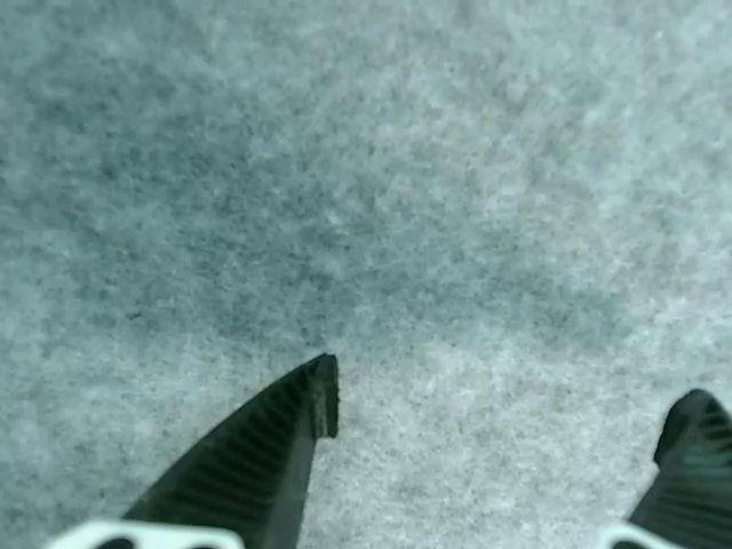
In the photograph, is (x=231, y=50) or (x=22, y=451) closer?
(x=231, y=50)

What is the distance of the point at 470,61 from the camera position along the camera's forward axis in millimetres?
110

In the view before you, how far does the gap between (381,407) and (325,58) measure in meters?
0.08

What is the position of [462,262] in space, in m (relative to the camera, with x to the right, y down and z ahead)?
(0.020, -0.003, 0.120)

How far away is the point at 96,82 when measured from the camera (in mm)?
109

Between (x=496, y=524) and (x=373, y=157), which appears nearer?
(x=373, y=157)

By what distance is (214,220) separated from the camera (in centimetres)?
11.7

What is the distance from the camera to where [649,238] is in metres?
0.12

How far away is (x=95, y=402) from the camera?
12.7 centimetres

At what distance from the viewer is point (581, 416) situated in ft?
0.43

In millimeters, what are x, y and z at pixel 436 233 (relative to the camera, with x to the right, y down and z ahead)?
(13, -10, 118)

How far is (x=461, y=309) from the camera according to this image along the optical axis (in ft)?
0.40

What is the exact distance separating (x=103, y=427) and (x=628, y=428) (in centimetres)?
13.3

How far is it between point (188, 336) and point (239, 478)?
0.160 feet

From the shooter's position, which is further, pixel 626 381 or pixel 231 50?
pixel 626 381

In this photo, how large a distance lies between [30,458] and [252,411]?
0.240 feet

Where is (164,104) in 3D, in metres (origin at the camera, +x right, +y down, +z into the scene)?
(-0.046, -0.036, 0.111)

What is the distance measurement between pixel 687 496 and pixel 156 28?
128 mm

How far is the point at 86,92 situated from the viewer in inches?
4.32

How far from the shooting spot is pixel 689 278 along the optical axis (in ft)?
0.41

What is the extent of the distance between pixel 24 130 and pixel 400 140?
0.267ft
